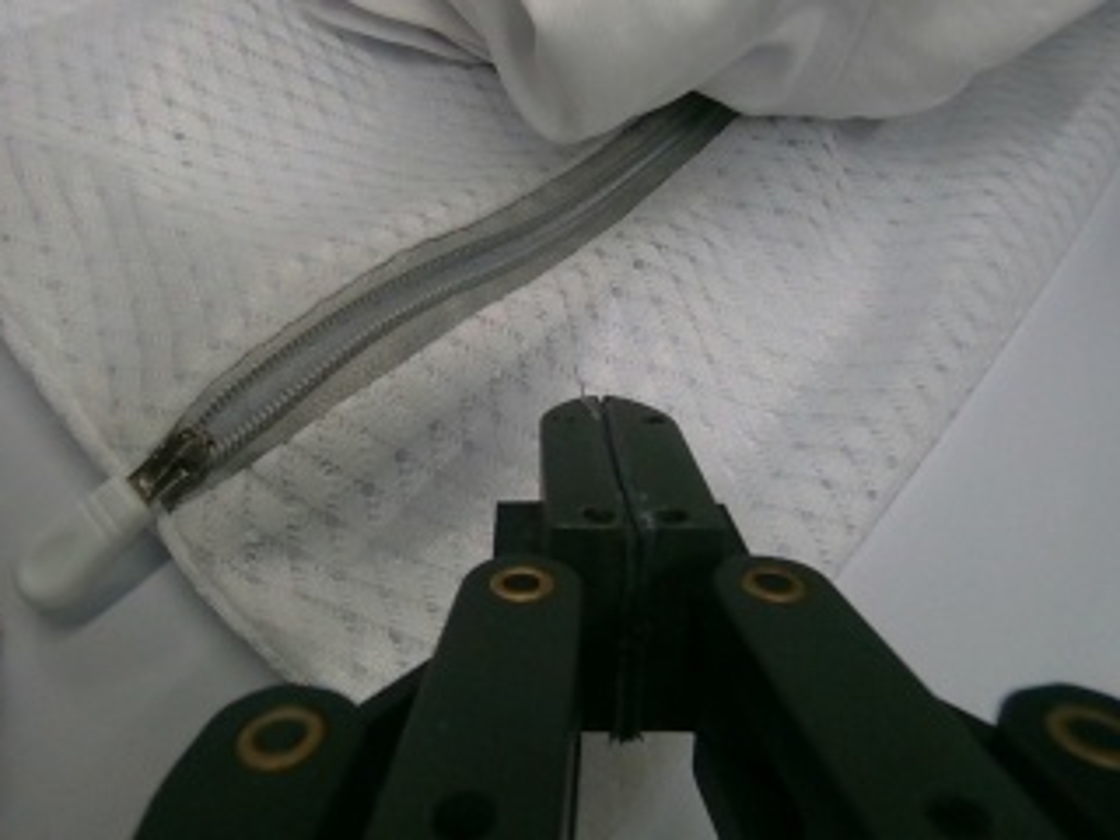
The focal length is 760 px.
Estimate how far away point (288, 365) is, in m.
0.116
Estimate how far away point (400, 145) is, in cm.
14.9
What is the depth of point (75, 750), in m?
0.094
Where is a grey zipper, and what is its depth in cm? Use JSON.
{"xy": [428, 299], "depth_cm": 12.7}
